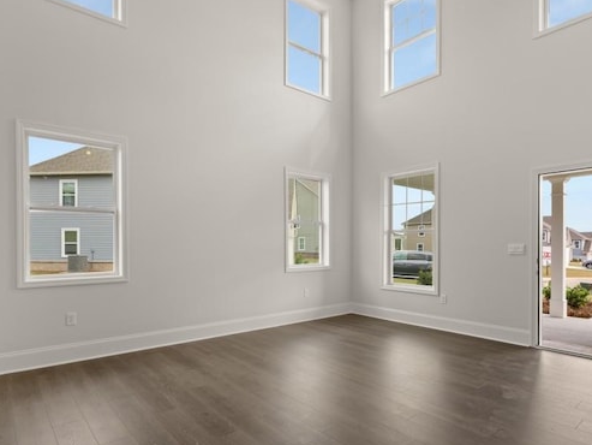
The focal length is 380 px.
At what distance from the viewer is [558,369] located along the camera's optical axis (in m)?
3.41

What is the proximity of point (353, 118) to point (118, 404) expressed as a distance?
547 centimetres

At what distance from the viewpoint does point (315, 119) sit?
245 inches

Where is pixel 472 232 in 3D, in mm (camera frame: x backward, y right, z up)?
(-4868, 2311, -139)

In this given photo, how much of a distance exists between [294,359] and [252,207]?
2279mm

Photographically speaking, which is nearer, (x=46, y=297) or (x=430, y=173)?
(x=46, y=297)

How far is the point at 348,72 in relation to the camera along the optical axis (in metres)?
6.78

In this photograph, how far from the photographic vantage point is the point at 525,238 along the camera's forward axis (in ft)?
14.2

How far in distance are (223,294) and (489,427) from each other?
3.52 m

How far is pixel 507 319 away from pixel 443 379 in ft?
5.75

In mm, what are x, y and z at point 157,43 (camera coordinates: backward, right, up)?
(-4763, -1599, 2069)

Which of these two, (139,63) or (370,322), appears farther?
(370,322)

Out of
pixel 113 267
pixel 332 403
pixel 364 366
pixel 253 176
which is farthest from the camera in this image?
pixel 253 176

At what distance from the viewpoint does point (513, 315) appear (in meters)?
4.37

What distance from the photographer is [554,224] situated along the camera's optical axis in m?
6.81

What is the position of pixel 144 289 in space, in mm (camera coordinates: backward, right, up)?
(-4470, -1722, -775)

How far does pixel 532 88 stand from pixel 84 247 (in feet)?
17.5

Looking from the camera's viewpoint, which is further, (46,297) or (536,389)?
(46,297)

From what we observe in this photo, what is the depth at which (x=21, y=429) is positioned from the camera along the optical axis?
8.26ft

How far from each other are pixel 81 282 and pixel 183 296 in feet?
3.61

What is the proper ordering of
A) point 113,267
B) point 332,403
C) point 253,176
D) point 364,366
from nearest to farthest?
point 332,403
point 364,366
point 113,267
point 253,176

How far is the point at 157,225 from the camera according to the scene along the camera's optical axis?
4.60 m

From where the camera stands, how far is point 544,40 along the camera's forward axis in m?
4.34
